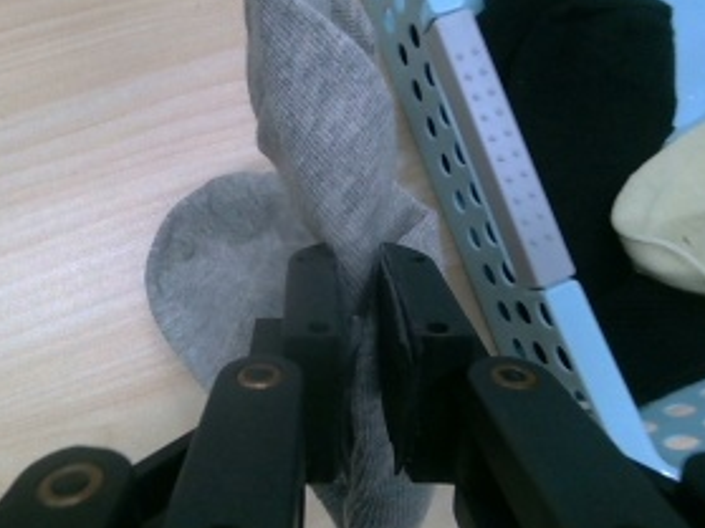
Give the depth of the grey sock at (324, 190) relative to the camera. A rough figure will do. Use a full sentence. The scene depth at the grey sock at (324, 190) is 0.09 meters.
which is nearer, the spot at (476, 120) or the spot at (514, 400)
Use a full sentence. Of the spot at (476, 120) and the spot at (514, 400), nearest the camera position is the spot at (514, 400).
What's the distance from my viewpoint to the spot at (157, 200)? A rough figure will do. Tell me briefly. The spot at (157, 200) sits 0.21 meters from the camera.
How far is the spot at (491, 486) from me, looking through this camera? A rough figure will do. Use a full sentence. The z-distance from the camera to the spot at (491, 486) is 0.07 meters.
More than 0.1 meters between the camera and the spot at (228, 408)? Return a boolean. False
Camera-to-spot at (655, 261) range? A rough figure will do. Use a full sentence. The spot at (655, 261) appears at a camera distance of 0.22 meters.
